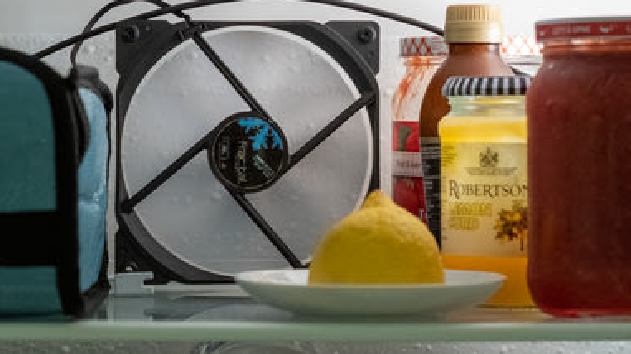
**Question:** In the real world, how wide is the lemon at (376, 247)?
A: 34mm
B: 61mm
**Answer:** B: 61mm

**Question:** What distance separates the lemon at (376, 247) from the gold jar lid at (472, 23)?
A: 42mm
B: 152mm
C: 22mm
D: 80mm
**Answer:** B: 152mm

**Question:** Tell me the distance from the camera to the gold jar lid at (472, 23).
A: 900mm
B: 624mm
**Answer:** A: 900mm

